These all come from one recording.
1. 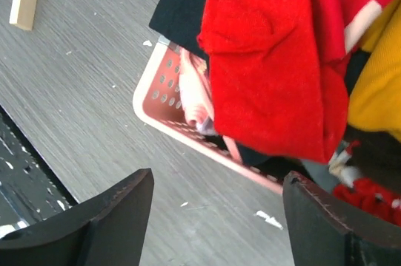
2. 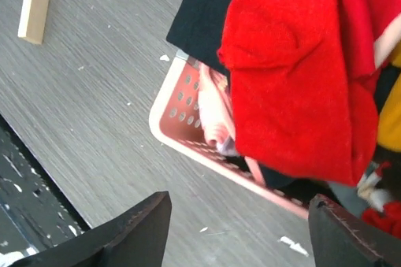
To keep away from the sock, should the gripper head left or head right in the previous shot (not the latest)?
left
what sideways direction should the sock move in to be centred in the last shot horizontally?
left
